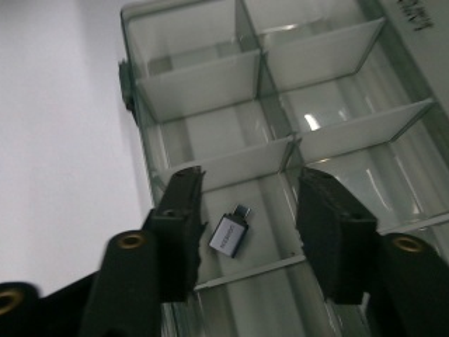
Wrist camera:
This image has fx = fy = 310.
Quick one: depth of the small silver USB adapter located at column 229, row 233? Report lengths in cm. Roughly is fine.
About 15 cm.
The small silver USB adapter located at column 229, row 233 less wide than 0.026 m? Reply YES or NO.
YES.
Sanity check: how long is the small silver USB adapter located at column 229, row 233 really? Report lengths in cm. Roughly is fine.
About 3 cm.
